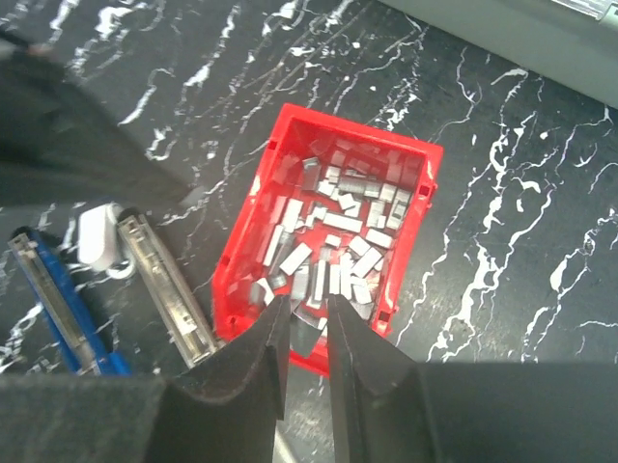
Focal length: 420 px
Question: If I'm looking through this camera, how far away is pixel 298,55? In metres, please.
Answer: 0.404 m

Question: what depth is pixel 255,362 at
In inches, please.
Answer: 3.5 in

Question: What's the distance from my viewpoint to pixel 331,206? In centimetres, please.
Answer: 36.6 cm

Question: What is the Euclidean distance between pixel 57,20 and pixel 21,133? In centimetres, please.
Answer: 39.3 cm

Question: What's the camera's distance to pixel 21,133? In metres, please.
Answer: 0.146 m

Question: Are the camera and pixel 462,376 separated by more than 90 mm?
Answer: no

